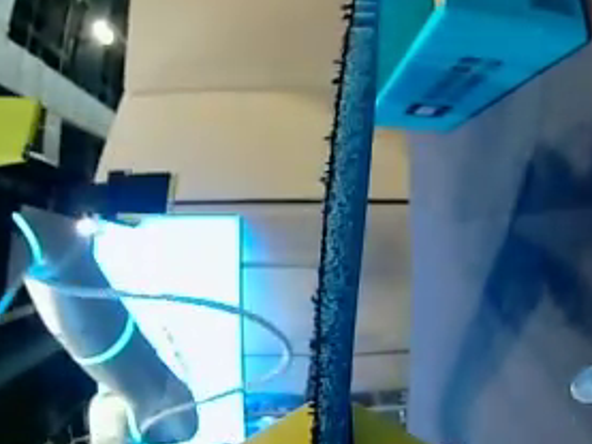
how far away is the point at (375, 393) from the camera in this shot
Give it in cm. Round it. 205 cm
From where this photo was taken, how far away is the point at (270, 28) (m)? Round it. 2.21 m
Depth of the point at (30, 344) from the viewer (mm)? 4766 mm
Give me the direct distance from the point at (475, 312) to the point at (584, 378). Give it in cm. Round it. 48 cm
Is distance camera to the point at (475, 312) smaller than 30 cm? no
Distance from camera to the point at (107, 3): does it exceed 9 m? no
